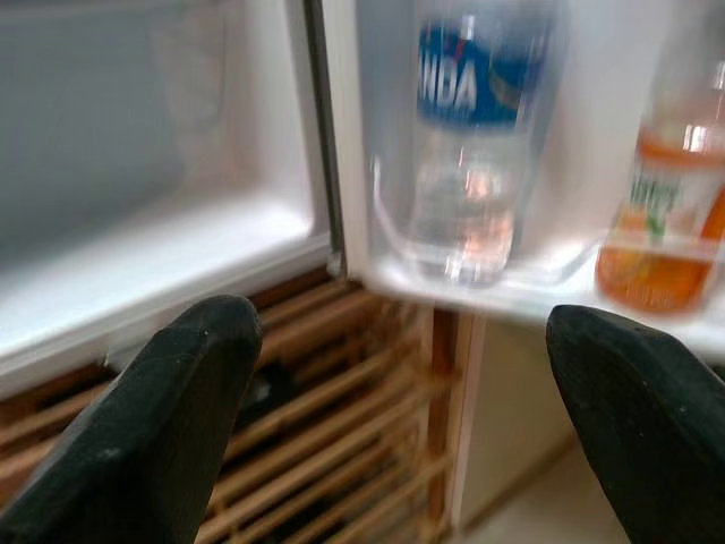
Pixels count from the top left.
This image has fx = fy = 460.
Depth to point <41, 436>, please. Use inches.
12.9 in.
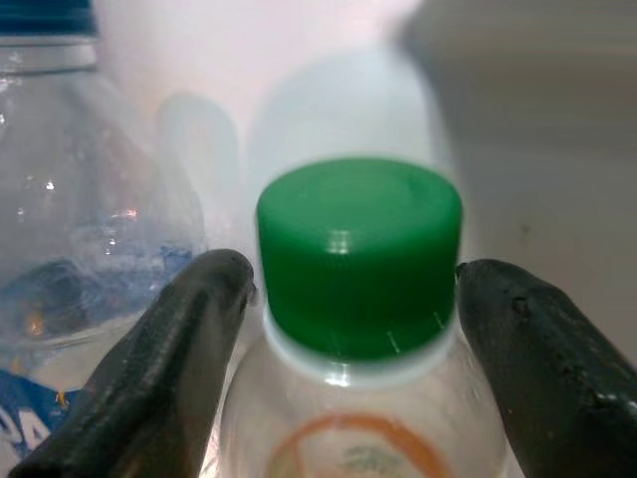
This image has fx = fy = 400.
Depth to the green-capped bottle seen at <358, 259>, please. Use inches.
2.3 in.
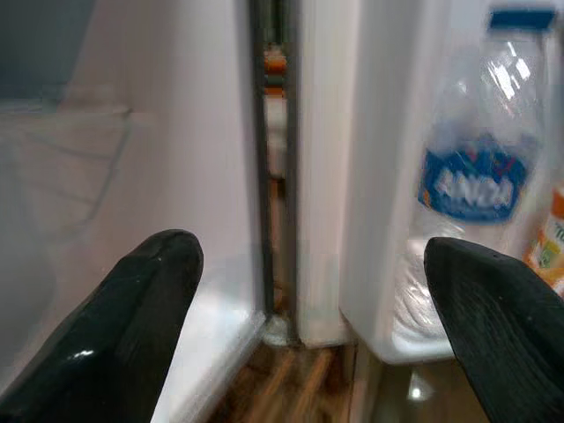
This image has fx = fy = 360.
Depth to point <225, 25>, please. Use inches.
9.3 in.
